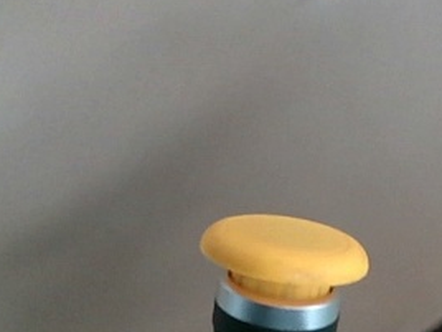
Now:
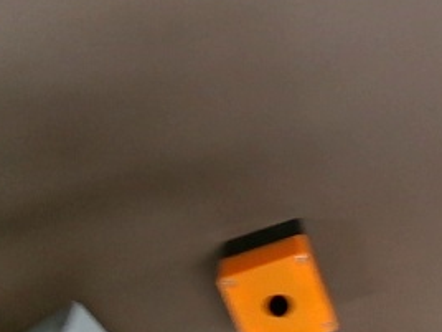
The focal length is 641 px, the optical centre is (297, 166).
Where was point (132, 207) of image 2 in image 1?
out of view
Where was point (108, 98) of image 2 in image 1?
[202, 257]
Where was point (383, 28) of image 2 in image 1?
out of view
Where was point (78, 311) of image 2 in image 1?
out of view
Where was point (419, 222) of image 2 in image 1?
out of view
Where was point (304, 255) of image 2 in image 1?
out of view
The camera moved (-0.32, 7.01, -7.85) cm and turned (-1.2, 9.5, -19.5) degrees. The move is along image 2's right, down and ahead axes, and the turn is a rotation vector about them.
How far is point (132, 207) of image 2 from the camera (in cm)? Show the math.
In image 1: out of view, so can't triangulate
Depth by eye ≈ 53.8 cm
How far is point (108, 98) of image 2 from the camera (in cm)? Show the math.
In image 1: (202, 257)
Lens distortion: small
With the camera's turn undone = (202, 257) rotated by (1.2, -9.5, 19.5) degrees = (68, 190)
Disparity in y = 190 − 98 = 92 px
Pixels from centre = 190 − 166 = 24 px
Depth = (focal length × move down − pixels from centre × move ahead) / disparity = (641 × 7.01 − 24 × (-7.85)) / 92 = (4493.41 − (-188.4)) / 92 = 4681.81 / 92 = 50.9 cm
